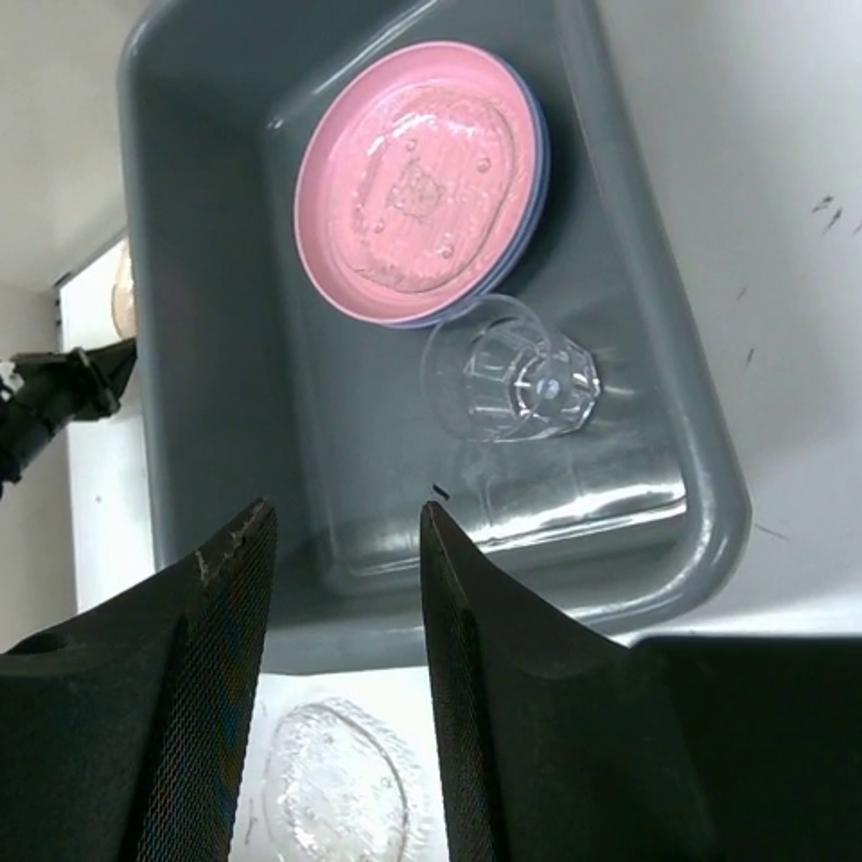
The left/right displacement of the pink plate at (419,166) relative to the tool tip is 3.6 cm to the right.
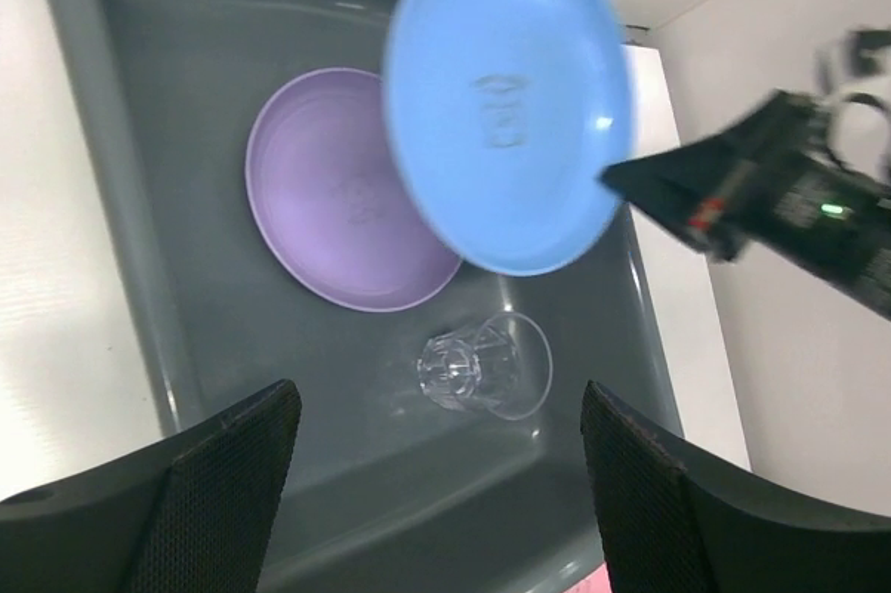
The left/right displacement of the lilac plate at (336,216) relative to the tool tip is 9.4 cm to the left.
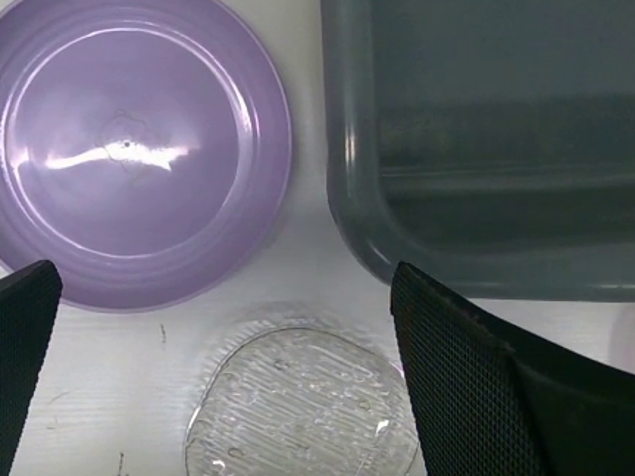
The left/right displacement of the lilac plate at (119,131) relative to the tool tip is 7.3 cm to the left.
